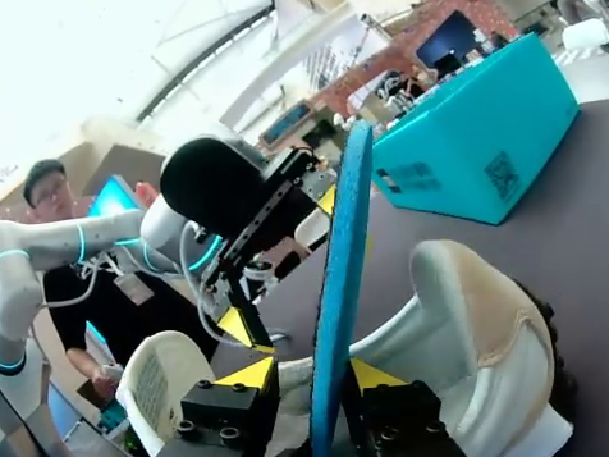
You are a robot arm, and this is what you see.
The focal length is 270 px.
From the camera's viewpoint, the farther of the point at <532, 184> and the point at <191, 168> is the point at <532, 184>.
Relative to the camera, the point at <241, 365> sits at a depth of 49.5 cm.
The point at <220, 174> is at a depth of 20.7 cm.
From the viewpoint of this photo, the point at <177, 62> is 532.3 cm away.
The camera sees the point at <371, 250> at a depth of 48.4 cm.
